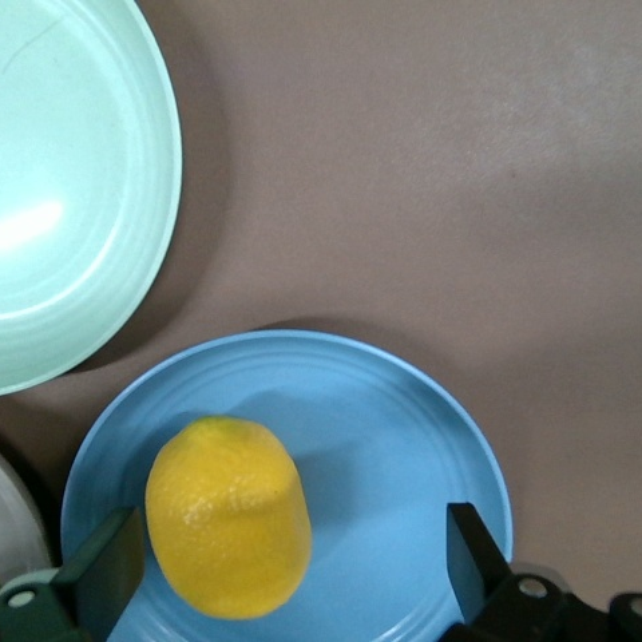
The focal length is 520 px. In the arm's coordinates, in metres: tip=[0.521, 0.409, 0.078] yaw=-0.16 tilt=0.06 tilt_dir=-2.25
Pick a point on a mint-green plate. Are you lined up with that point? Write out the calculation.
Mint-green plate: at (39, 130)
Spot straight below the gripper: (308, 431)
Gap right in the picture ~ -0.106 m
Gap up in the picture ~ 0.131 m
Picture right, in the arm's axes = (cos(yaw), sin(yaw)) = (cos(-0.16), sin(-0.16)) = (0.987, -0.159)
Picture up, in the arm's axes = (-sin(yaw), cos(yaw)) = (0.159, 0.987)
Move = gap right * picture right + gap up * picture up = -0.106 * (0.987, -0.159) + 0.131 * (0.159, 0.987) = (-0.084, 0.146) m
New position = tip + move = (0.521, 0.409) + (-0.084, 0.146) = (0.437, 0.555) m
Length of the move = sqrt((-0.084)**2 + 0.146**2) = 0.168 m
Lined up (within 0.02 m)? 0.168 >= 0.02, so no
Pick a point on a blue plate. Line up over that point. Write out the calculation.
Blue plate: at (384, 447)
Spot straight below the gripper: (308, 431)
Gap right in the picture ~ 0.035 m
Gap up in the picture ~ -0.008 m
Picture right, in the arm's axes = (cos(yaw), sin(yaw)) = (cos(-0.16), sin(-0.16)) = (0.987, -0.159)
Picture up, in the arm's axes = (-sin(yaw), cos(yaw)) = (0.159, 0.987)
Move = gap right * picture right + gap up * picture up = 0.035 * (0.987, -0.159) + (-0.008) * (0.159, 0.987) = (0.033, -0.013) m
New position = tip + move = (0.521, 0.409) + (0.033, -0.013) = (0.554, 0.396) m
Length of the move = sqrt(0.033**2 + (-0.013)**2) = 0.035 m
Already lined up (within 0.02 m)? 0.035 >= 0.02, so no
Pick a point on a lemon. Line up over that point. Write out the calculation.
Lemon: at (229, 528)
Spot straight below the gripper: (308, 431)
Gap right in the picture ~ -0.024 m
Gap up in the picture ~ -0.015 m
Picture right, in the arm's axes = (cos(yaw), sin(yaw)) = (cos(-0.16), sin(-0.16)) = (0.987, -0.159)
Picture up, in the arm's axes = (-sin(yaw), cos(yaw)) = (0.159, 0.987)
Move = gap right * picture right + gap up * picture up = -0.024 * (0.987, -0.159) + (-0.015) * (0.159, 0.987) = (-0.026, -0.011) m
New position = tip + move = (0.521, 0.409) + (-0.026, -0.011) = (0.495, 0.398) m
Length of the move = sqrt((-0.026)**2 + (-0.011)**2) = 0.028 m
Already lined up (within 0.02 m)? 0.028 >= 0.02, so no
